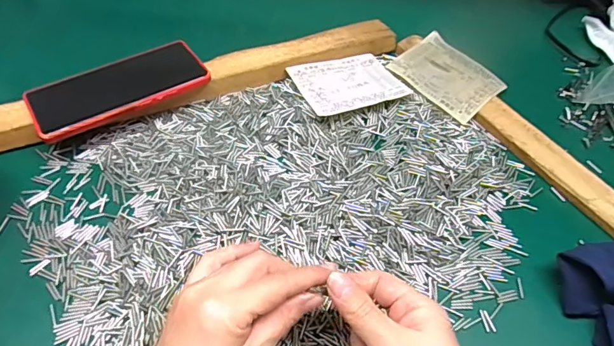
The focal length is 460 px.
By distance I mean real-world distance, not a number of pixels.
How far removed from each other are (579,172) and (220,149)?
1.132 ft

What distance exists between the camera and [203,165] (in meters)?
0.427

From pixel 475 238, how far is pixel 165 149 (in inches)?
11.69

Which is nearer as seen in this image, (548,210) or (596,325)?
(596,325)

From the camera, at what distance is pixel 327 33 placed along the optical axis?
537mm

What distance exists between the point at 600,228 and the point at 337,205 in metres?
0.240

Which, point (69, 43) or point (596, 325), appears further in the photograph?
point (69, 43)

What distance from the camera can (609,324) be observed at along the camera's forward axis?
0.346m

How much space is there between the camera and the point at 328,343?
34.0 centimetres

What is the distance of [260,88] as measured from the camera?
19.52 inches

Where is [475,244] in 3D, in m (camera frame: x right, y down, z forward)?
(0.146, 0.062, 0.400)

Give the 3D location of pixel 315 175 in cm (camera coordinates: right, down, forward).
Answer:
(0.8, 0.3, 43.2)

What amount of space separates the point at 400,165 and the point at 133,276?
0.259m

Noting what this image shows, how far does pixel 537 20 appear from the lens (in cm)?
60.7

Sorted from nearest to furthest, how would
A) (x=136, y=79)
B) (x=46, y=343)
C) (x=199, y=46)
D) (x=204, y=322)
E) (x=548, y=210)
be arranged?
(x=204, y=322)
(x=46, y=343)
(x=548, y=210)
(x=136, y=79)
(x=199, y=46)

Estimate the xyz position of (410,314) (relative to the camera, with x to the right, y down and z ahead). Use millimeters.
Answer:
(64, 87, 282)

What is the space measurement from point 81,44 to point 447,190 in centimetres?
47.4

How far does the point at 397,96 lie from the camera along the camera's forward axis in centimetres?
48.0

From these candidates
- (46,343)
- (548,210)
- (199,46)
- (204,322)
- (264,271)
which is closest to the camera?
(204,322)

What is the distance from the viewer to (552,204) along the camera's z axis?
43.0 cm

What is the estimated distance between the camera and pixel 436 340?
0.266 meters

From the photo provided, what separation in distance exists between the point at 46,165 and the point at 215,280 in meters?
0.254

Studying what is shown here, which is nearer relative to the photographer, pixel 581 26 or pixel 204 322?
pixel 204 322
